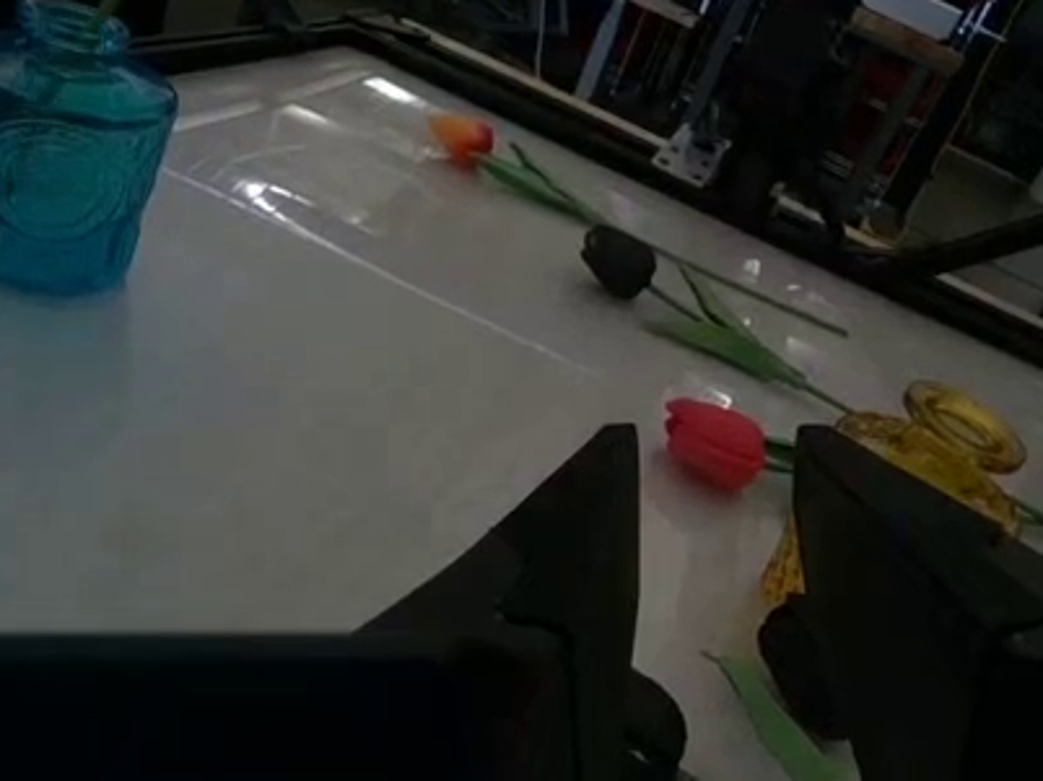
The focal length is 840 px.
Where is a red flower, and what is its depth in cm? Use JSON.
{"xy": [717, 439], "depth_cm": 36.9}
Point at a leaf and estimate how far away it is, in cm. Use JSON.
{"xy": [751, 688], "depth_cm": 27.9}
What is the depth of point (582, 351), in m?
0.437
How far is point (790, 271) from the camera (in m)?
0.681
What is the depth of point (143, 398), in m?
0.289
